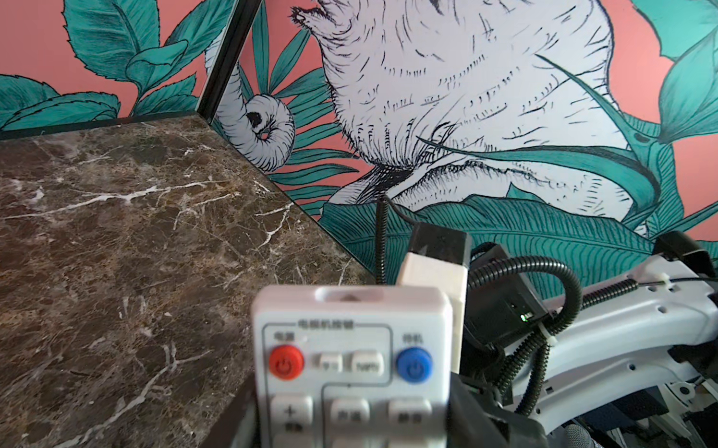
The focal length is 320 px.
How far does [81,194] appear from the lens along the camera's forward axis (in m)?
0.44

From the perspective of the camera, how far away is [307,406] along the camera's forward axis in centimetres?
8.2

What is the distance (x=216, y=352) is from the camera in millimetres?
415

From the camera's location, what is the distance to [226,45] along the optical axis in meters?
0.70

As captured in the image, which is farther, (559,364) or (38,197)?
(38,197)

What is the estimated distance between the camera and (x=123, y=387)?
33.7 cm

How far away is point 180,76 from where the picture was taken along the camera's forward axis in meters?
0.66

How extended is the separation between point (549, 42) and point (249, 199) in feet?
1.95

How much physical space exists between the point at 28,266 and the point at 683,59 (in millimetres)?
903

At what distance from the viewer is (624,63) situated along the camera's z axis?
19.92 inches

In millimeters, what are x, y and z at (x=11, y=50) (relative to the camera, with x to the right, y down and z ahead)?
(-460, -216, 402)

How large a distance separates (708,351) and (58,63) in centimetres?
83.7

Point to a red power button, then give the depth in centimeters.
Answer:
[286, 362], 7.9 centimeters

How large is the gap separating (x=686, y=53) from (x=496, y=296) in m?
0.54

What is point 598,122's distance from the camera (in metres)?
0.55

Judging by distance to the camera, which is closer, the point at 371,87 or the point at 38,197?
the point at 38,197

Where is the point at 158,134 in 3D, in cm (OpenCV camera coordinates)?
(-39.0, -16.4, 60.8)

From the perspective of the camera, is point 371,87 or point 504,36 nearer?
point 504,36
